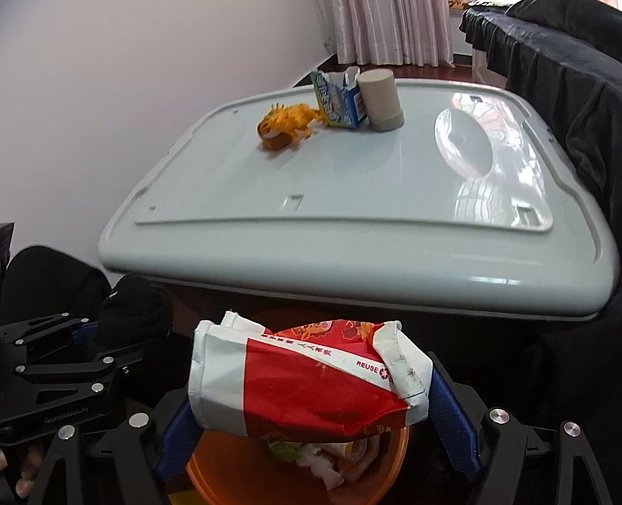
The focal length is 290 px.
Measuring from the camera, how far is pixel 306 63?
145.5 centimetres

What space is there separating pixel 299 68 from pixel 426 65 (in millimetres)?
905

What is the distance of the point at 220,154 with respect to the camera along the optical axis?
0.407 m

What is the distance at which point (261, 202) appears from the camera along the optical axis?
29.3 centimetres

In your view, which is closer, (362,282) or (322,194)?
(362,282)

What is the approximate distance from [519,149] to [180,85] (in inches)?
36.33

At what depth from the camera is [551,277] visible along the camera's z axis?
15.8 cm

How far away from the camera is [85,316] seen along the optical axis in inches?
8.61

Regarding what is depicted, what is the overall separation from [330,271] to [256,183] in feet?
0.534

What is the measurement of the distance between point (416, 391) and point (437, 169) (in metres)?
0.246

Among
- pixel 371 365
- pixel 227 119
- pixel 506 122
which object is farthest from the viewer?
pixel 227 119

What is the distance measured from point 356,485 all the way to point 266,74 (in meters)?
1.470

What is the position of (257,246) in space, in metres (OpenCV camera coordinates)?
(-0.047, -0.005, 0.249)

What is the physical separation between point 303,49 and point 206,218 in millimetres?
1607

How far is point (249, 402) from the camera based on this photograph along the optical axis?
76 mm

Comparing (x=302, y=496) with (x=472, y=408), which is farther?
(x=302, y=496)

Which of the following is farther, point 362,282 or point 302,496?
point 302,496

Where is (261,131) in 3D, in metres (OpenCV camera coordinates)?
(-0.066, -0.164, 0.356)

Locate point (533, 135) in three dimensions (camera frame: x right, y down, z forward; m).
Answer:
(0.293, -0.171, 0.273)

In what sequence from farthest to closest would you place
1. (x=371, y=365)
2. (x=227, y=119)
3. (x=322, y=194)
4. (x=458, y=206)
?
(x=227, y=119) → (x=322, y=194) → (x=458, y=206) → (x=371, y=365)

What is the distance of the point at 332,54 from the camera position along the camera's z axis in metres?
1.735

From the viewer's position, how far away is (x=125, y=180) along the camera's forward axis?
25.48 inches

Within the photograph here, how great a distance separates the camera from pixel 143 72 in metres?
0.597
